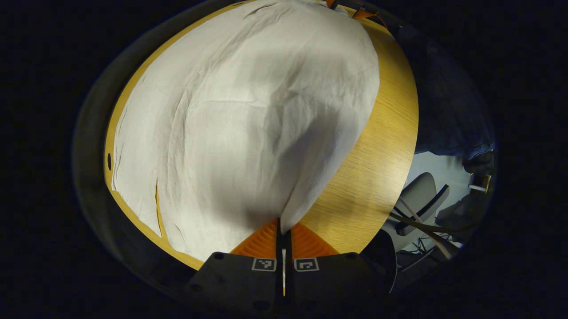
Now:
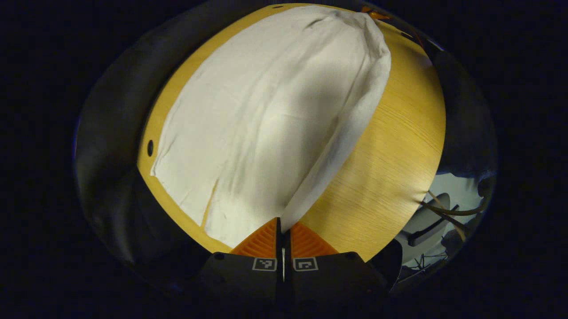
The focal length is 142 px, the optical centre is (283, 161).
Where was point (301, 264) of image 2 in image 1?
on the gripper
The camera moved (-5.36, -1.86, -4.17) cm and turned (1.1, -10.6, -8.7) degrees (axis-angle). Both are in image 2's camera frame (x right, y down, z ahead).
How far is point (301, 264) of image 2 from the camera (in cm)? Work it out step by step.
In image 1: it moves with the camera, so can't triangulate
Depth ≈ 5.4 cm
